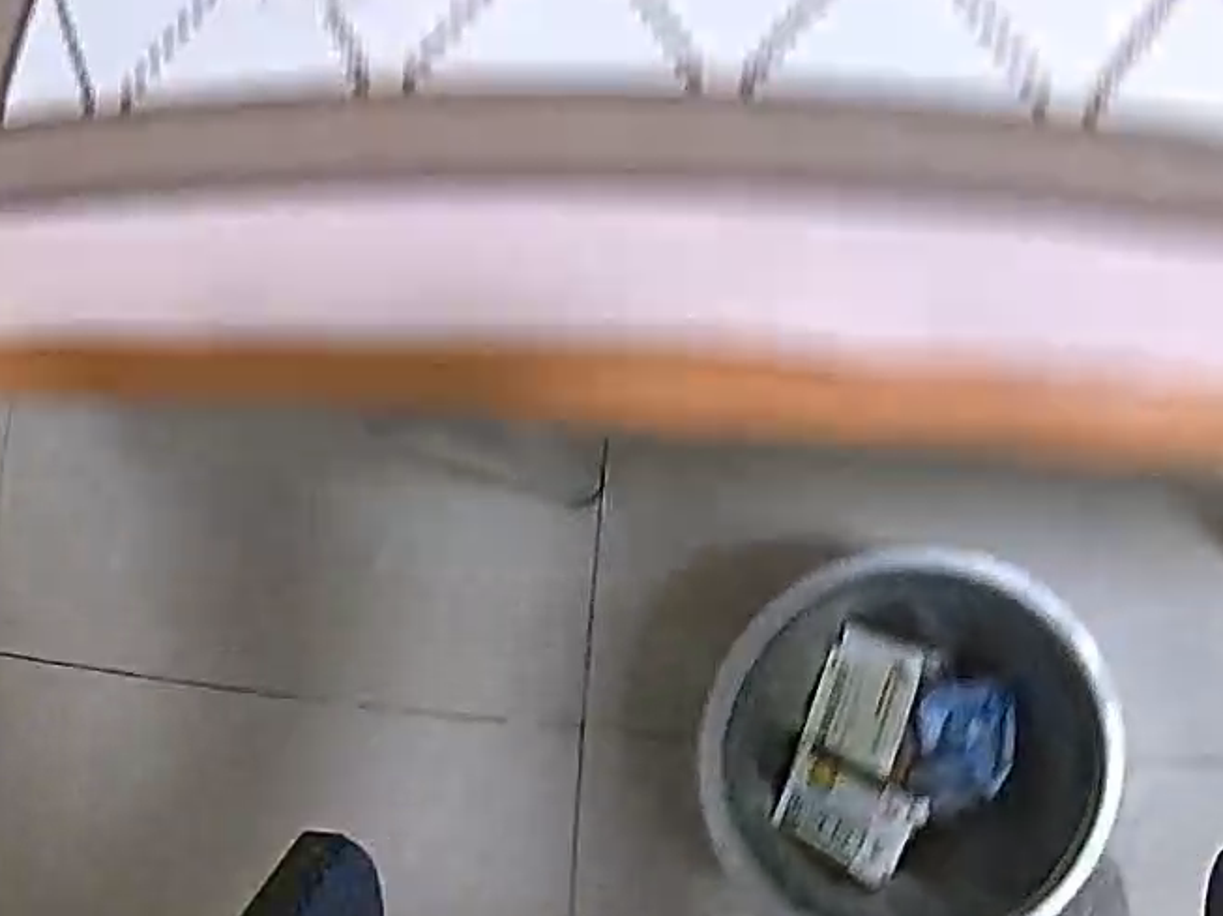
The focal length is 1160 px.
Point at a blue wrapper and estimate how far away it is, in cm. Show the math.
Position in the image: (959, 718)
Edge pixels: (957, 813), (964, 680)
Size in pixels = sqrt((964 - 957)^2 + (813 - 680)^2) = 133 px
Physical size ≈ 9.0 cm
Depth = focal length * physical size / size in pixels = 1160 * 9.0 / 133 = 78.5 cm
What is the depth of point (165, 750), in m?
0.844
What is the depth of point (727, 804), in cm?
63.8
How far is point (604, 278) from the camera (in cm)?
19.9
